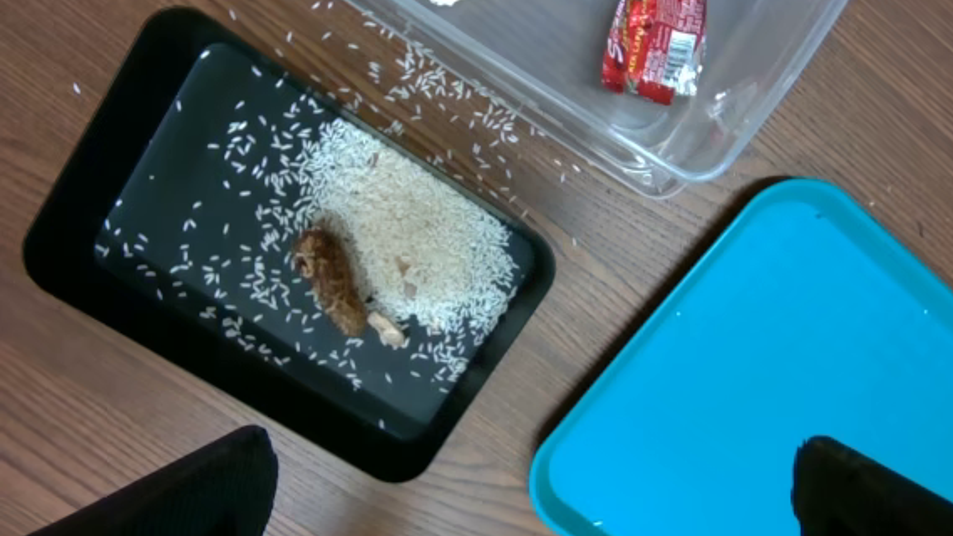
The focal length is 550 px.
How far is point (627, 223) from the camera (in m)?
0.367
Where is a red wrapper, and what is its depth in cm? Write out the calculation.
Pixel: (657, 29)
Edges: (613, 20), (702, 36)
Size in pixels = √((702 - 613)² + (36 - 20)²) = 90 px
True size ≈ 5.5 cm
Depth = focal length × true size / size in pixels = 550 × 5.5 / 90 = 33.6 cm
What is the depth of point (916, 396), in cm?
39.8
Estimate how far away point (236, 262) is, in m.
0.351
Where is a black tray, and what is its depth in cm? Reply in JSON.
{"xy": [143, 170], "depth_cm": 33.9}
